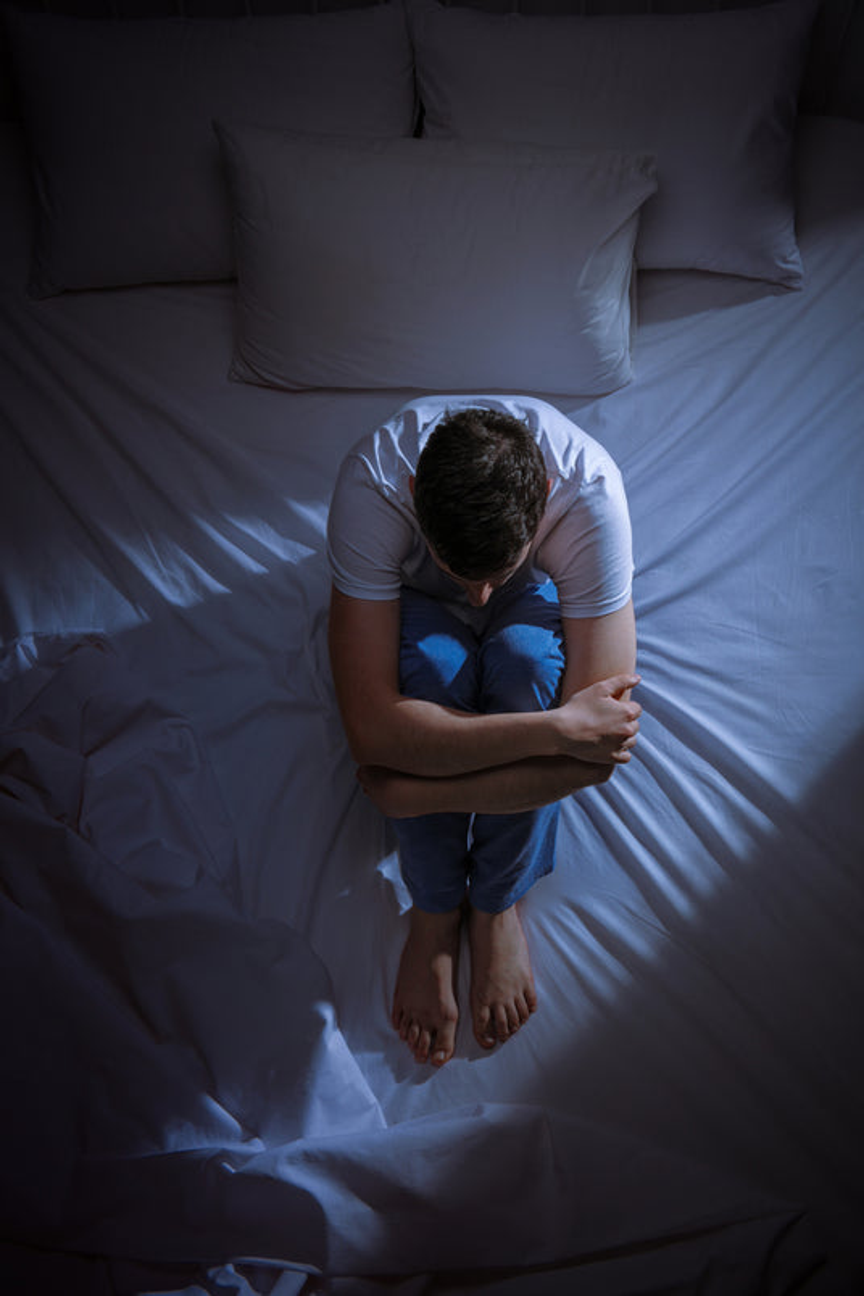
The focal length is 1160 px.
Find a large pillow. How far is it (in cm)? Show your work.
Position in the image: (432, 263)
Edge pixels: (239, 253), (629, 273)
Span in the image = sqrt((629 - 239)**2 + (273 - 253)**2) = 391 px
Real span ~ 72.8 cm
Depth = focal length * real span / span in the image = 1160 * 72.8 / 391 = 216.0 cm
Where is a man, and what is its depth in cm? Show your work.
Position in the image: (479, 672)
Edge pixels: (440, 1064), (489, 397)
Span in the image = sqrt((489 - 440)**2 + (1064 - 397)**2) = 669 px
Real span ~ 98.2 cm
Depth = focal length * real span / span in the image = 1160 * 98.2 / 669 = 170.3 cm
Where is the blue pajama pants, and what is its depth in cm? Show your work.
Position in the image: (479, 687)
Edge pixels: (473, 903), (498, 590)
Span in the image = sqrt((498 - 473)**2 + (903 - 590)**2) = 314 px
Real span ~ 46.8 cm
Depth = focal length * real span / span in the image = 1160 * 46.8 / 314 = 172.9 cm
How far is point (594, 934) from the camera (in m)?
1.73
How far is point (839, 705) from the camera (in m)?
1.88
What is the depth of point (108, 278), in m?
2.35
